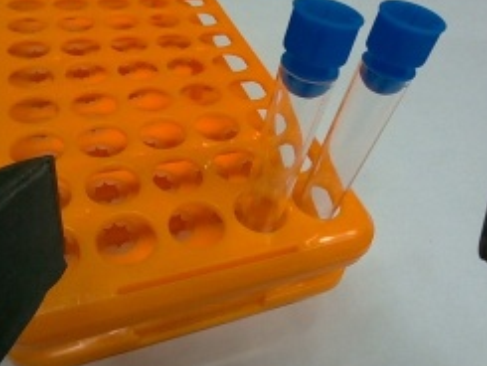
Input: check: width of the blue cap at column 408, row 28 < 0.03 m? (yes/no)
Output: yes
Input: I want to know how far the blue cap at column 408, row 28 is from the camera.
Output: 0.100 m
Input: Could you estimate how far the orange rack is from the camera?
Output: 0.191 m
